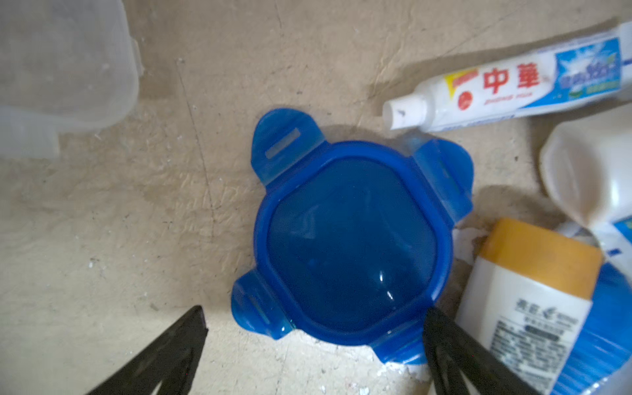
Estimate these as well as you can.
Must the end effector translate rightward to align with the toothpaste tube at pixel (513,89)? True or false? true
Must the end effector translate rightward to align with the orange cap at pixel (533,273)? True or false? true
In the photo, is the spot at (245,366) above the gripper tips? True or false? False.
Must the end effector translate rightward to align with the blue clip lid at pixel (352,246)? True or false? true
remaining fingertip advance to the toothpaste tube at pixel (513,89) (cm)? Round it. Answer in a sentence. Projected onto the approach axis, the distance from the fingertips to the toothpaste tube at pixel (513,89) comes to 3 cm.
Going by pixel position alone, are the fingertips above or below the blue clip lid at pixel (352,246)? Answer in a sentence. In the photo, the fingertips are below the blue clip lid at pixel (352,246).
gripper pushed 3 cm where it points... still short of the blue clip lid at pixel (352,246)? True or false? false
